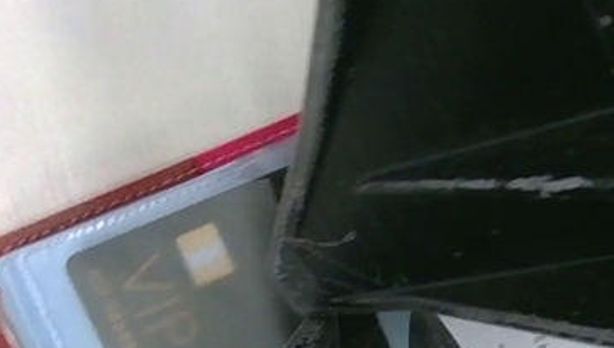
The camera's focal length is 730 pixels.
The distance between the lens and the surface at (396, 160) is 101 millimeters.
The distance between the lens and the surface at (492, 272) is 104 millimeters.
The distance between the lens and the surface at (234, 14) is 166 millimeters.
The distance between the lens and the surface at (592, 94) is 79 millimeters.
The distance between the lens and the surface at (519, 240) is 97 millimeters.
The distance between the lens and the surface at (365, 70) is 95 millimeters.
